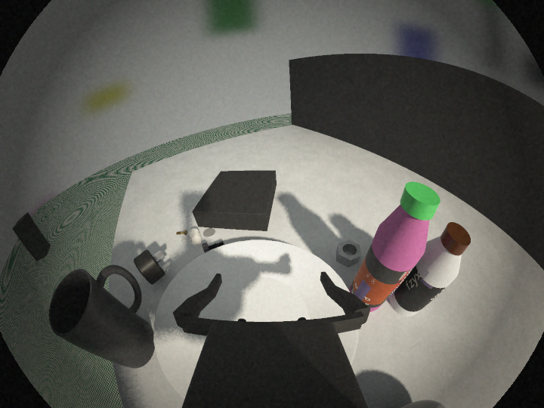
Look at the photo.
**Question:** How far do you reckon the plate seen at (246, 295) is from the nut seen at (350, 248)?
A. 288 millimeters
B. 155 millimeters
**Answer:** B

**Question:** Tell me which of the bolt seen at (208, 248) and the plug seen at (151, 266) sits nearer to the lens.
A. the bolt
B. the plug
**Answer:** B

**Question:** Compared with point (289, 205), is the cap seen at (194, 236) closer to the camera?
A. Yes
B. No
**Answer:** A

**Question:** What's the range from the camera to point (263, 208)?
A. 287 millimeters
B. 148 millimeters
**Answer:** A

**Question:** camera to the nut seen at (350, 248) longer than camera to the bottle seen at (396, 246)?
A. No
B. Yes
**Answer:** B

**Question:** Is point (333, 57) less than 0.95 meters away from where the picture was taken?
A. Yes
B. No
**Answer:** A

